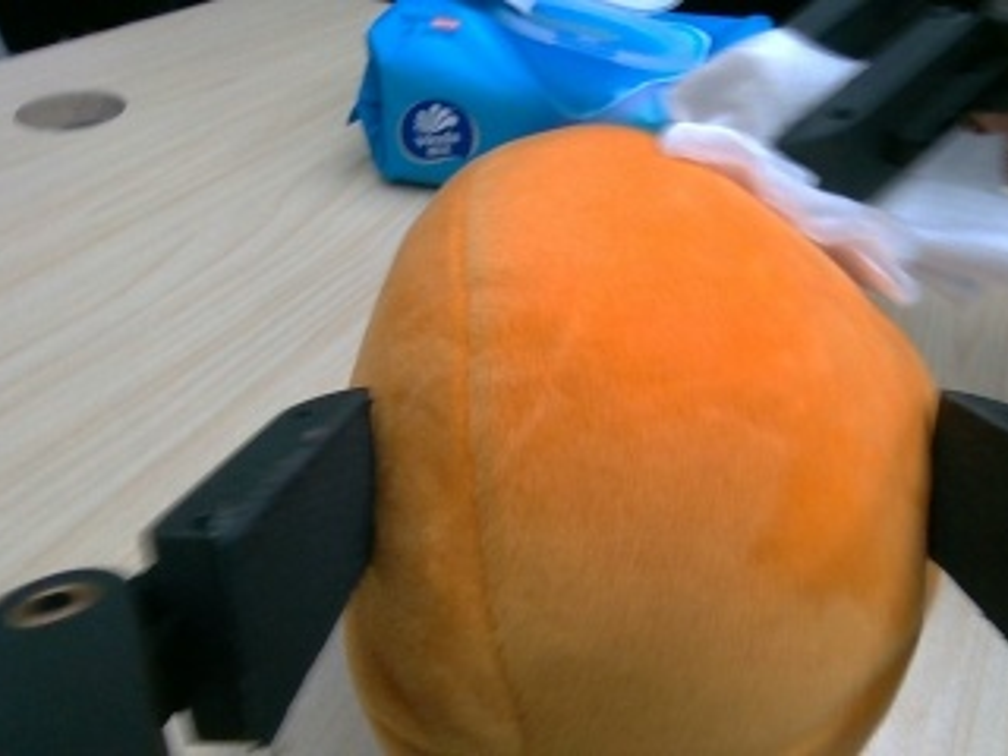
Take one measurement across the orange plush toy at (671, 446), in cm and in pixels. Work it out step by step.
Real size ≈ 7.4 cm
Edge pixels: (377, 435), (927, 456)
Apparent size = √((927 − 377)² + (456 − 435)²) = 550 px
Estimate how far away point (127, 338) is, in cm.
24.0
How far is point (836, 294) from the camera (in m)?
0.09
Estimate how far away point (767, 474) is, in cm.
8.0
